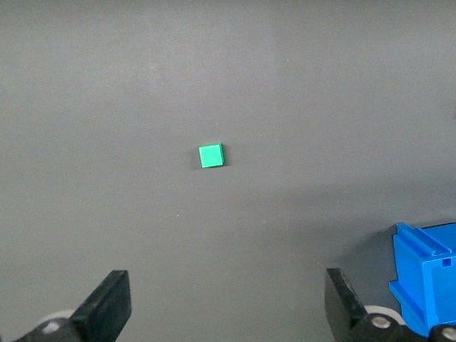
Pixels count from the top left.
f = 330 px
[request] How far does the green cube sit to either side of the jaws?
[reply] Left by 5.5 cm
[request] how far forward must the claw go to be level with the green cube
[reply] About 40.8 cm
